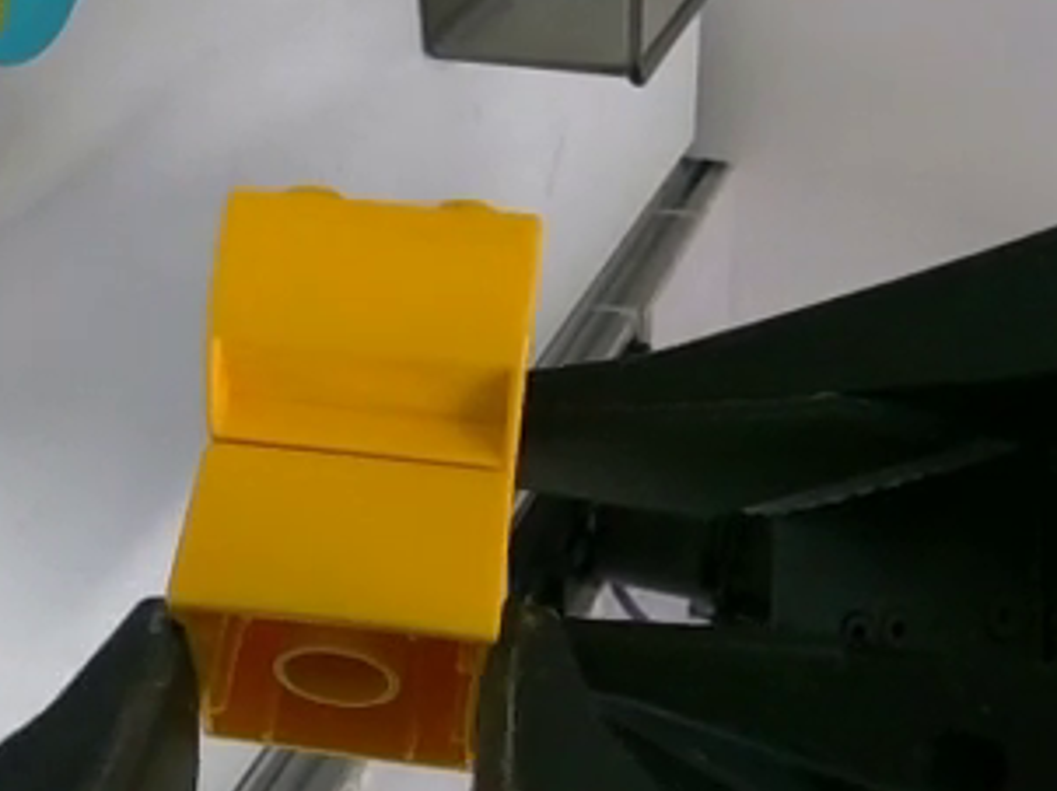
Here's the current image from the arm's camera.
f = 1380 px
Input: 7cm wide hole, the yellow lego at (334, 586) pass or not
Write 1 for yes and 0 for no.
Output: 1
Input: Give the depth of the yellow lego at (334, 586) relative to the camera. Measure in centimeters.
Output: Close to 13.1cm.
